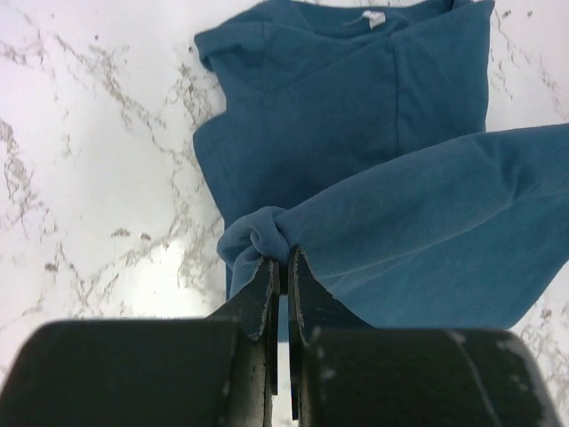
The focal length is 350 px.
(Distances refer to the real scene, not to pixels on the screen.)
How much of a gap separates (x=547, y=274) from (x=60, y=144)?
0.417 metres

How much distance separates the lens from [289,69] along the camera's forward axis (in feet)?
0.966

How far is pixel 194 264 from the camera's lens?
30.2 cm

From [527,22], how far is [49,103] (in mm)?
459

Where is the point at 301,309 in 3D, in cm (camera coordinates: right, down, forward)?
(0.3, 2.3, 8.5)

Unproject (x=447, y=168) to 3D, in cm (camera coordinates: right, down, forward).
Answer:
(7.9, -2.3, 17.4)

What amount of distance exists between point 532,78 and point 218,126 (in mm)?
318

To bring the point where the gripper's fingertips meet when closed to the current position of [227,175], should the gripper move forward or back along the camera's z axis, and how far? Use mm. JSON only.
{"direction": "forward", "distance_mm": 141}

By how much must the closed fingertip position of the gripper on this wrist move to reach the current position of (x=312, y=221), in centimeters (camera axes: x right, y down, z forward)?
(1.2, -1.6, 0.7)

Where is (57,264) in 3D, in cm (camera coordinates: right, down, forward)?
(-19.4, 4.2, 28.8)

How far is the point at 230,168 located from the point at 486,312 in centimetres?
24.5

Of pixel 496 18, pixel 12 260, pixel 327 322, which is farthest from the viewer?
pixel 496 18

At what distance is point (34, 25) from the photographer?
0.955ft

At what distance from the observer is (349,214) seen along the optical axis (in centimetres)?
16.1

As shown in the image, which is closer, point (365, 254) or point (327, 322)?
point (327, 322)

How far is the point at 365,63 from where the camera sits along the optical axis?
1.016 ft

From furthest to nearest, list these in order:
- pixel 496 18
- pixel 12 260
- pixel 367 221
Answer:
pixel 496 18
pixel 12 260
pixel 367 221

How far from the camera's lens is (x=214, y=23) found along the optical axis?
0.310 meters

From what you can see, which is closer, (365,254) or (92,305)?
(365,254)

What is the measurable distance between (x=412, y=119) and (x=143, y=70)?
0.244 meters

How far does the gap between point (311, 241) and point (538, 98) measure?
335mm

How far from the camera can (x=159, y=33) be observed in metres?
0.304

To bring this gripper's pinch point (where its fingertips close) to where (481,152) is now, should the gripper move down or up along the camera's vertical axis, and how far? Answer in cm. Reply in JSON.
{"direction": "up", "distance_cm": 5.1}

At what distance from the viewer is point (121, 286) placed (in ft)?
0.963

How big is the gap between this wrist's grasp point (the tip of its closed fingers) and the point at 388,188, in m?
0.060

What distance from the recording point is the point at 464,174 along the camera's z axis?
0.176 m

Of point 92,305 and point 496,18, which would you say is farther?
point 496,18
